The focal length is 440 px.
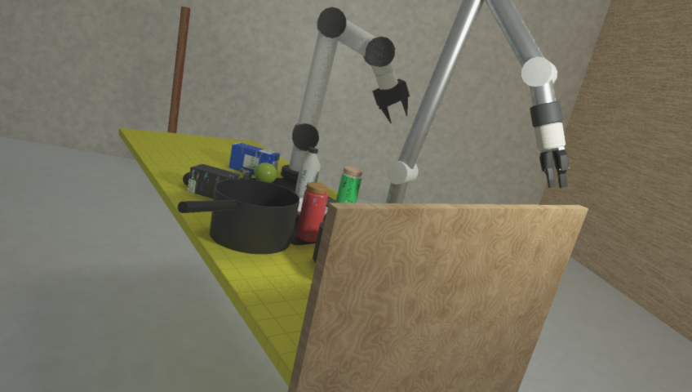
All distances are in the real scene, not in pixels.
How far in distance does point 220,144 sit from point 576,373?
2124 millimetres

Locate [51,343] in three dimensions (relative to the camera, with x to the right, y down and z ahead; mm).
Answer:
(-1128, 565, 1701)

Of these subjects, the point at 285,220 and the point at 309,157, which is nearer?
the point at 285,220

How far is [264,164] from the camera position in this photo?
1.51 m

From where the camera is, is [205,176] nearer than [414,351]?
No

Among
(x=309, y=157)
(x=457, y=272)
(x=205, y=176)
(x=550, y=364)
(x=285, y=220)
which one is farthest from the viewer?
(x=550, y=364)

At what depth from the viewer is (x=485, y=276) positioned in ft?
2.58

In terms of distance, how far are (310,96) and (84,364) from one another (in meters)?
1.29

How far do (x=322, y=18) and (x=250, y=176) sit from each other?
23.26 inches

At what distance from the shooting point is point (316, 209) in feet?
3.58

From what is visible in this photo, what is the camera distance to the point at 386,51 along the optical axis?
1499mm

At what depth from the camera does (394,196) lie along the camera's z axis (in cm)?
122.7

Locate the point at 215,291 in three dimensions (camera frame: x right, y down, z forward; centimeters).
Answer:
(-67.6, 49.8, 230.2)

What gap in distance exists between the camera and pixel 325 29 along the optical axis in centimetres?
150.8

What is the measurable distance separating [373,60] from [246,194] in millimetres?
678

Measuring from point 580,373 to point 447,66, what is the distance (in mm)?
1990

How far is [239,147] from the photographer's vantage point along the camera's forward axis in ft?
5.25

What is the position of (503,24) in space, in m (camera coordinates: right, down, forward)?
(0.362, -0.394, 1.022)

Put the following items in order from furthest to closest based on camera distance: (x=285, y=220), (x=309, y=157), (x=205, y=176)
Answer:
1. (x=309, y=157)
2. (x=205, y=176)
3. (x=285, y=220)

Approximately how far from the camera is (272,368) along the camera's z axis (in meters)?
1.83

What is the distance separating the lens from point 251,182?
44.65 inches

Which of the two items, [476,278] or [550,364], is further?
[550,364]

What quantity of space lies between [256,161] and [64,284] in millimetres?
1234
